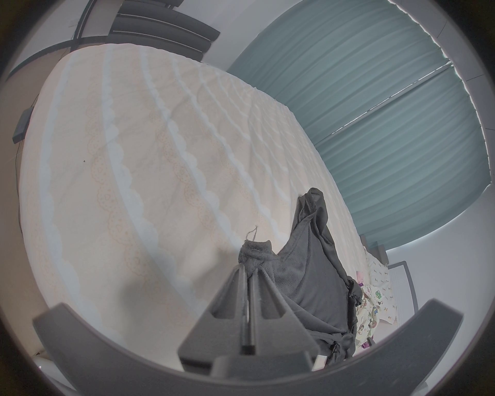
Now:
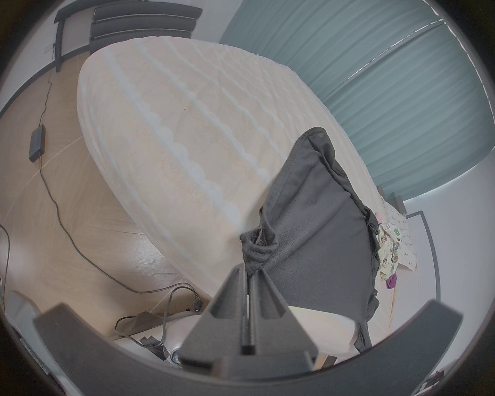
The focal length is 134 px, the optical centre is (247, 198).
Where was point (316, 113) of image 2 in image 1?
[306, 161]
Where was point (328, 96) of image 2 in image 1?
[321, 141]
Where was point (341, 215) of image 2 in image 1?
[312, 305]
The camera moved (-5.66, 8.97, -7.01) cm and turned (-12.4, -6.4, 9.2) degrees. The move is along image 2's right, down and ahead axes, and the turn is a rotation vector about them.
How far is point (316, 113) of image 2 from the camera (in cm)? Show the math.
Match in image 1: (306, 161)
Lens distortion: too large to triangulate
Estimated depth ≈ 54.3 cm
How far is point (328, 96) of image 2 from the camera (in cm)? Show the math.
Match in image 1: (321, 141)
Lens distortion: too large to triangulate
Estimated depth ≈ 108.5 cm
